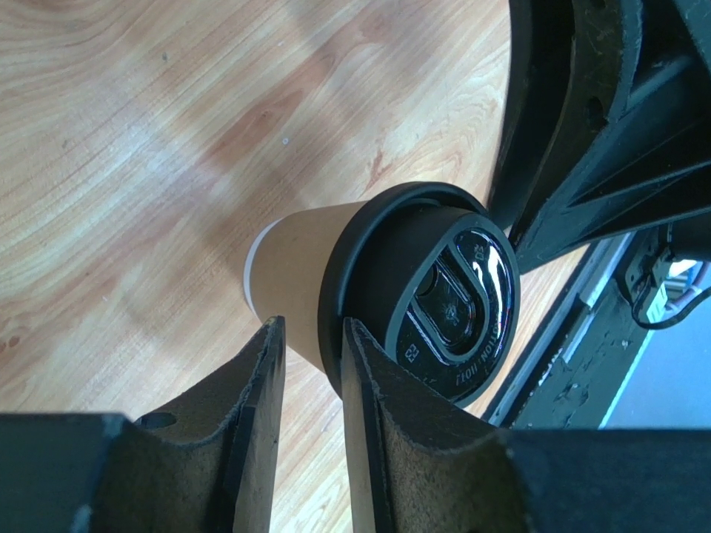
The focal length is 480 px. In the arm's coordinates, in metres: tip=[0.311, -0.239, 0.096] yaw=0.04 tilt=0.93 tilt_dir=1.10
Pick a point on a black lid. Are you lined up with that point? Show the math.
Black lid: pixel (419, 278)
Going straight down, the gripper lands at: (210, 295)
Offset right in the picture ≈ 0.026 m
Offset up in the picture ≈ 0.017 m
Picture right, in the arm's axes = (cos(yaw), sin(yaw)) = (cos(0.04), sin(0.04)) = (0.999, 0.040)
Picture up, in the arm's axes = (-sin(yaw), cos(yaw)) = (-0.040, 0.999)
Move = offset right × picture right + offset up × picture up = 0.026 × (0.999, 0.040) + 0.017 × (-0.040, 0.999) = (0.025, 0.018) m
Goal = tip + move = (0.311, -0.239) + (0.025, 0.018) = (0.336, -0.221) m
Length of the move = √(0.025² + 0.018²) = 0.031 m
Lined up (within 0.02 m)? 0.031 ≥ 0.02, so no
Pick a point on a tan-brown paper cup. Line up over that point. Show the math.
Tan-brown paper cup: pixel (291, 249)
Going straight down, the gripper lands at: (210, 295)
Offset right in the picture ≈ 0.016 m
Offset up in the picture ≈ 0.023 m
Picture right, in the arm's axes = (cos(yaw), sin(yaw)) = (cos(0.04), sin(0.04)) = (0.999, 0.040)
Picture up, in the arm's axes = (-sin(yaw), cos(yaw)) = (-0.040, 0.999)
Move = offset right × picture right + offset up × picture up = 0.016 × (0.999, 0.040) + 0.023 × (-0.040, 0.999) = (0.015, 0.024) m
Goal = tip + move = (0.311, -0.239) + (0.015, 0.024) = (0.326, -0.215) m
Length of the move = √(0.015² + 0.024²) = 0.028 m
Already lined up (within 0.02 m)? 0.028 ≥ 0.02, so no
